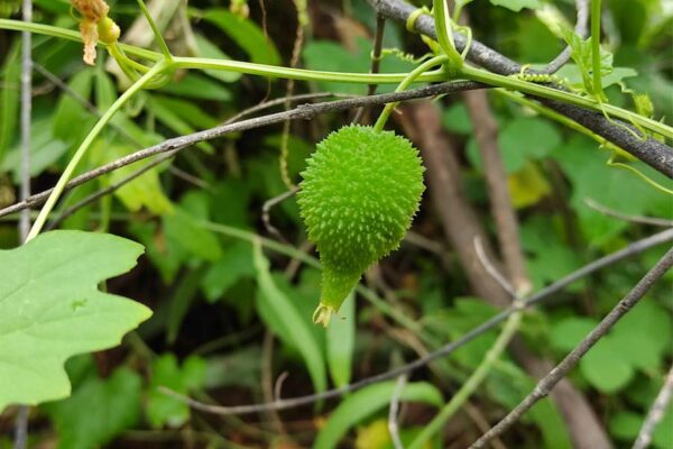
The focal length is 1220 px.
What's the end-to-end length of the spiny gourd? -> 6.4 centimeters
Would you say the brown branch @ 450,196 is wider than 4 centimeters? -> nope
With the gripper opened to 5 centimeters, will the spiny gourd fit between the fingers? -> yep
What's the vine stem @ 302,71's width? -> 0.4 centimeters
